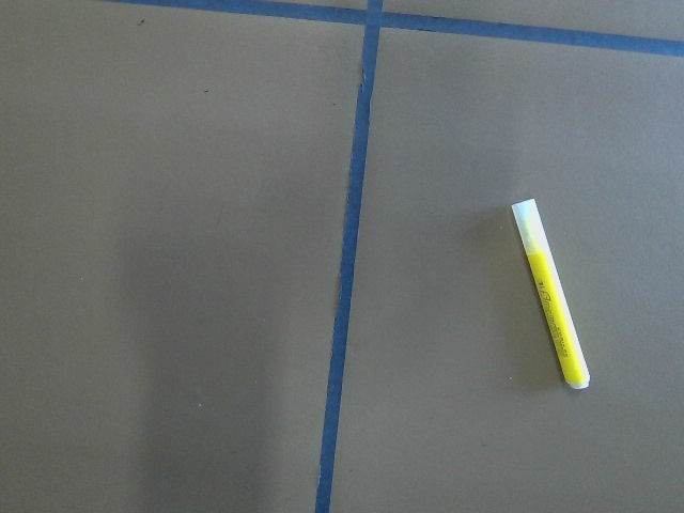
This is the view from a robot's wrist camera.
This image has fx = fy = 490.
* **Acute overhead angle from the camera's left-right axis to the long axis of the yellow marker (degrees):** 73
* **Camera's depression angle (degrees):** 88
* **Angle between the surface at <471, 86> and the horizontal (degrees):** 0
